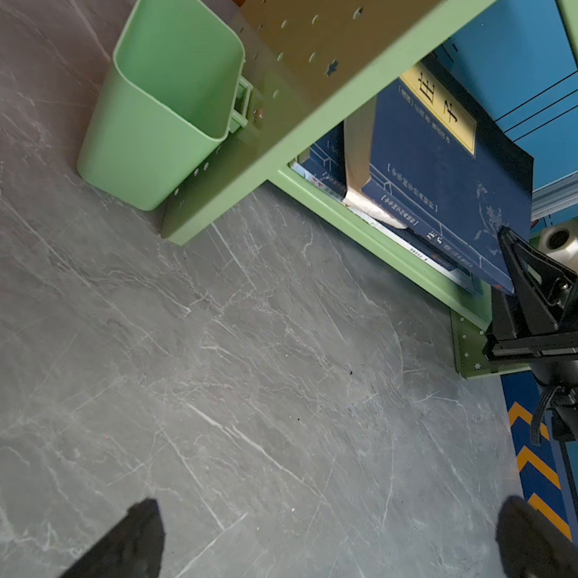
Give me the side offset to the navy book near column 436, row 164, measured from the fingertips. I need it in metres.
That's 0.075 m right.
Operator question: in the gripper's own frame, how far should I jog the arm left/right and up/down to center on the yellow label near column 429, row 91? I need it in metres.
You'd move 0.072 m right and 0.099 m up.
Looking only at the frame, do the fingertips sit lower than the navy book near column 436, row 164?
Yes.
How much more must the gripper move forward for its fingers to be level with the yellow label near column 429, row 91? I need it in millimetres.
238 mm from the fingertips.
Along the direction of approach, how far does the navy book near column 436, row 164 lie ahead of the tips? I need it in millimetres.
Still 208 mm.
